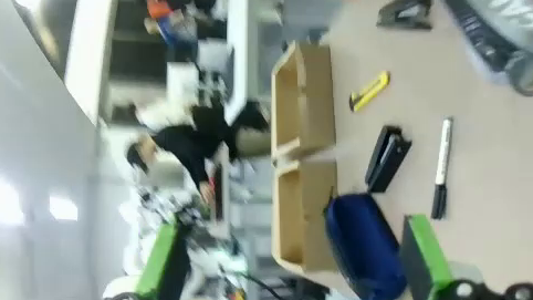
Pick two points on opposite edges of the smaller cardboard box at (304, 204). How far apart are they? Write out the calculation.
Actual size ≈ 23.2 cm
Edge pixels: (304, 162), (304, 271)
Apparent size = 271 - 162 = 109 px
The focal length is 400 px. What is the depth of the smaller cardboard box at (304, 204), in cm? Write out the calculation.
Distance = focal length · actual size / apparent size = 400 · 23.2 / 109 = 85.1 cm
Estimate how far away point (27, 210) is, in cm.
288.9
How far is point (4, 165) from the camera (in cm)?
248.6
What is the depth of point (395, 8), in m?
0.599
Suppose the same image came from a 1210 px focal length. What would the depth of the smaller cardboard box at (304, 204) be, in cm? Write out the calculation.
Distance = focal length · actual size / apparent size = 1210 · 23.2 / 109 = 257.5 cm
